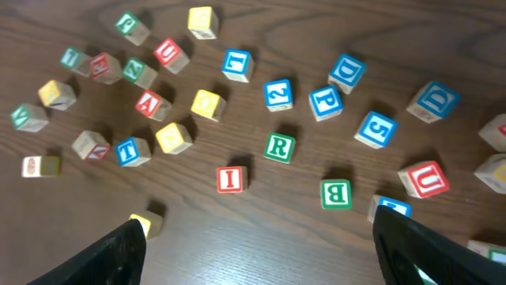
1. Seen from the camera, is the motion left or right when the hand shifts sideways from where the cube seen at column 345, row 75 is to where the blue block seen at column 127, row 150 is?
left
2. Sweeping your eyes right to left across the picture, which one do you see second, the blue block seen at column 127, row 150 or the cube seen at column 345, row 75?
the blue block
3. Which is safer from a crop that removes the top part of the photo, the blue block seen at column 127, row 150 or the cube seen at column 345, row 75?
the blue block
